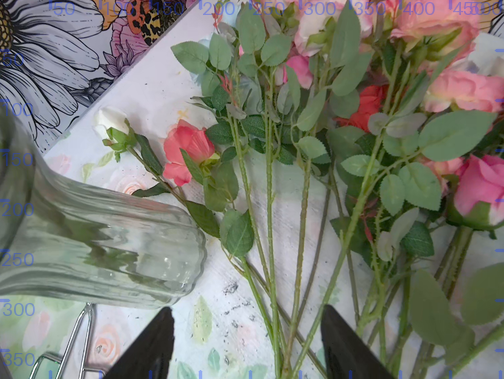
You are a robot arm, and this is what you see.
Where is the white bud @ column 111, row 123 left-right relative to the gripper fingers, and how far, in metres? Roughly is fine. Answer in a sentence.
Taken left-right from the claw, the white bud @ column 111, row 123 is located 0.19 m left.
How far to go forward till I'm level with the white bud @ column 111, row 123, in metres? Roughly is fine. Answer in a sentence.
To be level with the white bud @ column 111, row 123, the gripper must still advance 0.25 m.
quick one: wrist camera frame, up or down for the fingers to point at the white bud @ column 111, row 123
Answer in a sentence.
To face the white bud @ column 111, row 123 head-on, the arm should shift in its camera frame up.
